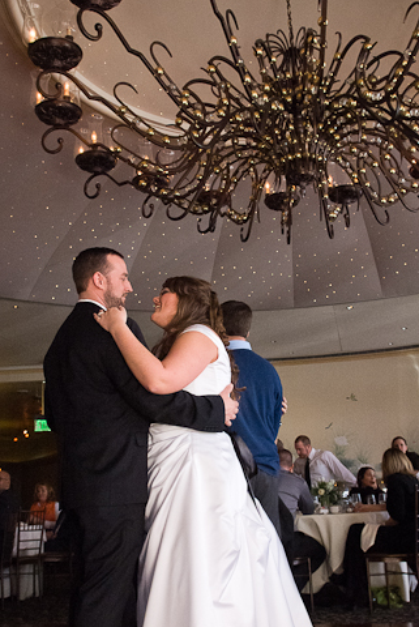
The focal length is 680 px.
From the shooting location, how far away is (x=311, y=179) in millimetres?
4006

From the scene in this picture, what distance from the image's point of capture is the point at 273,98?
3882mm

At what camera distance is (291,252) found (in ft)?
28.3

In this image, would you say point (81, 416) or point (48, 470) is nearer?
point (81, 416)

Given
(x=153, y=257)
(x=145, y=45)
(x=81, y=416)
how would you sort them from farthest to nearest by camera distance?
1. (x=153, y=257)
2. (x=145, y=45)
3. (x=81, y=416)

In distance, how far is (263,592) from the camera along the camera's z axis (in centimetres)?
222

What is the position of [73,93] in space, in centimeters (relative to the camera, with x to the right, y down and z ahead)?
(-74, -120, 385)

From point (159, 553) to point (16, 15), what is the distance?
159 inches

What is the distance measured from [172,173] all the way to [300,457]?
5554 mm

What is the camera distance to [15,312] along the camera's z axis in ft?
29.3

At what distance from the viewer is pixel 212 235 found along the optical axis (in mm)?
8326

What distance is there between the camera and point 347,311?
9.53 meters

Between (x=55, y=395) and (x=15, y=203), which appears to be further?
(x=15, y=203)

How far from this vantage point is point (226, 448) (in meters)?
2.28

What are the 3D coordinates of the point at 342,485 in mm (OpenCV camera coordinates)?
(1471, 1896, 7411)

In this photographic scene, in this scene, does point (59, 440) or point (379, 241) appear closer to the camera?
point (59, 440)

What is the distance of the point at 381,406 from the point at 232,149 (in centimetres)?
771

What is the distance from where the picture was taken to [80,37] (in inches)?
203

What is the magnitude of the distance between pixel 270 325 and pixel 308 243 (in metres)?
1.86

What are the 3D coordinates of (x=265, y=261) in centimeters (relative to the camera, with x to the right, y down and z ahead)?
(71, -64, 865)

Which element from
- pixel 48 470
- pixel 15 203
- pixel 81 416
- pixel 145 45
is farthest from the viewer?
pixel 48 470

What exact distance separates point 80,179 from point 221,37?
235cm

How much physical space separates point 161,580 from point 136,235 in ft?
21.0
